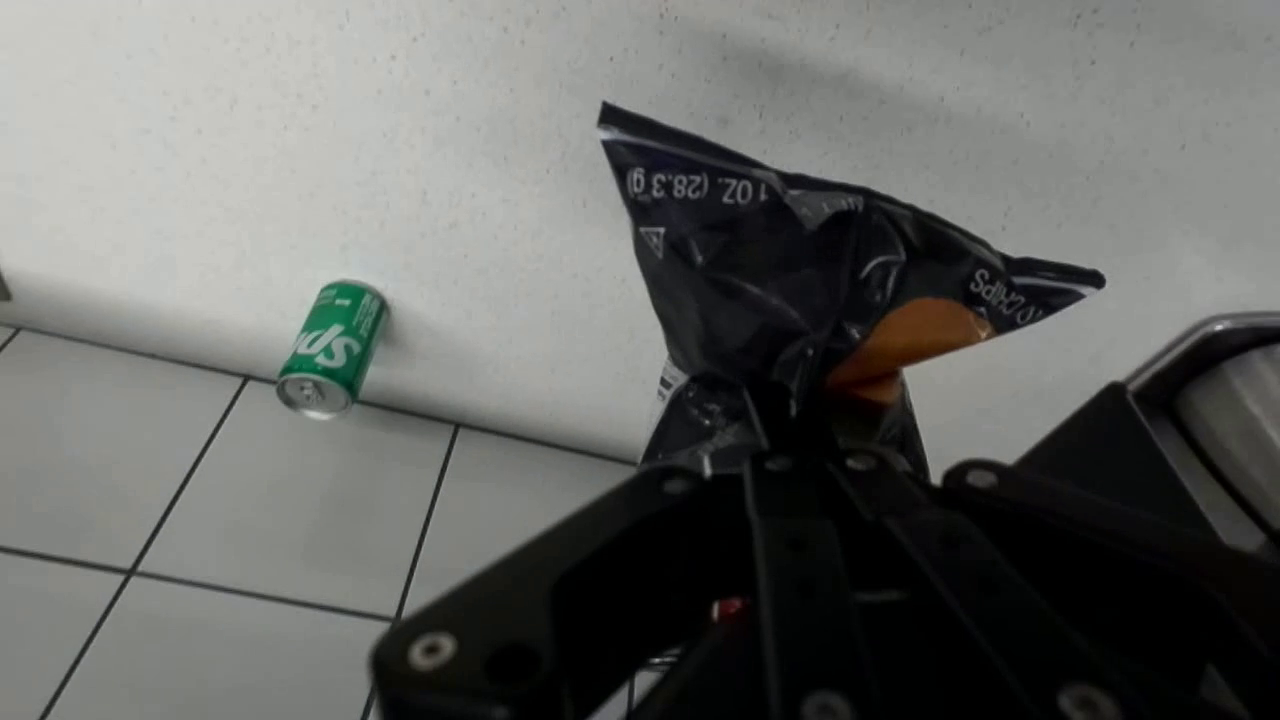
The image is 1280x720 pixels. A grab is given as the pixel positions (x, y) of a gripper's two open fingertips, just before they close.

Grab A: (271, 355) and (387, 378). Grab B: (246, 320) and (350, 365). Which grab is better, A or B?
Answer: A

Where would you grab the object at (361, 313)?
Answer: [[277, 345], [377, 387]]

